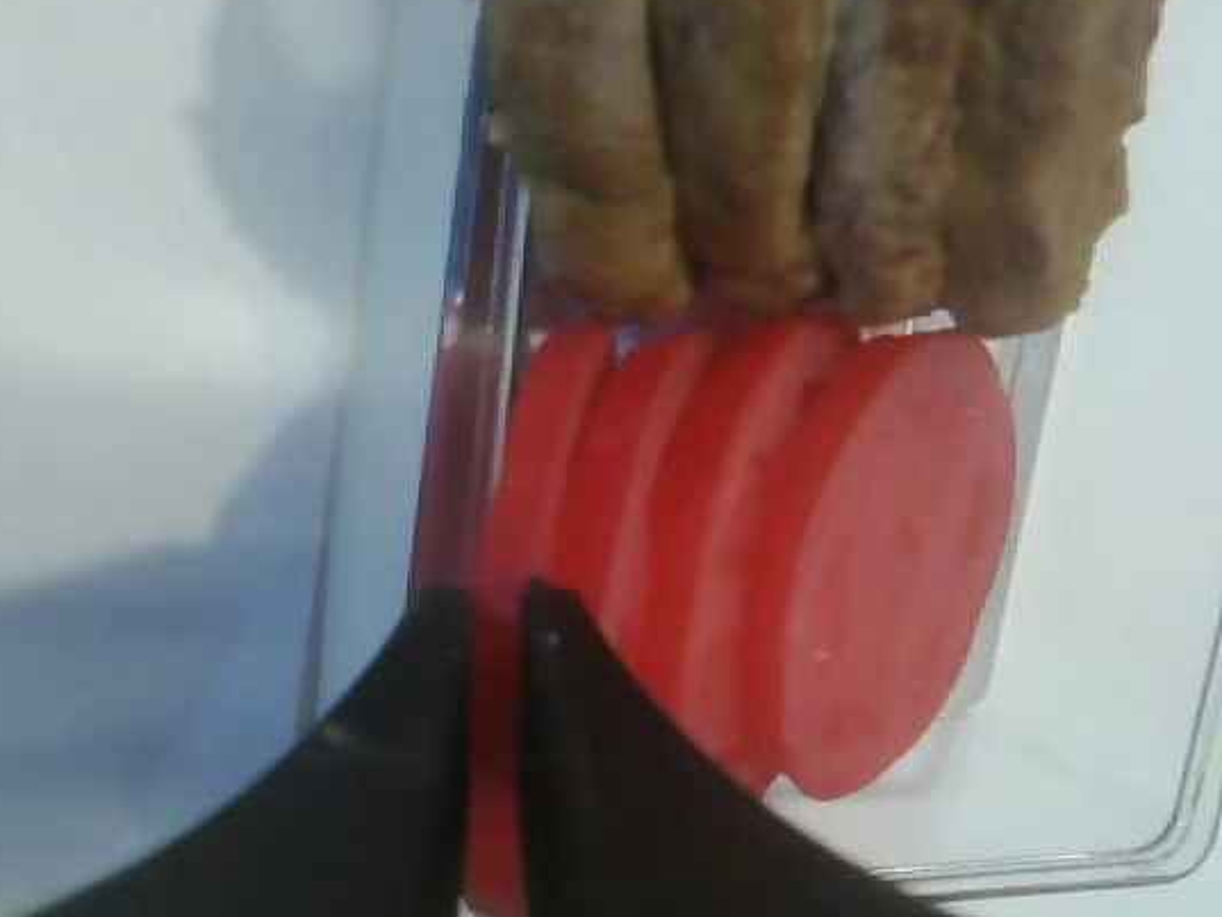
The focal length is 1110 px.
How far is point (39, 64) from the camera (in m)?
0.156
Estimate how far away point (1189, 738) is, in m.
0.255
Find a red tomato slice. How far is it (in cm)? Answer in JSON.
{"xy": [886, 524], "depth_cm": 17.4}
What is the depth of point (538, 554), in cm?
12.4
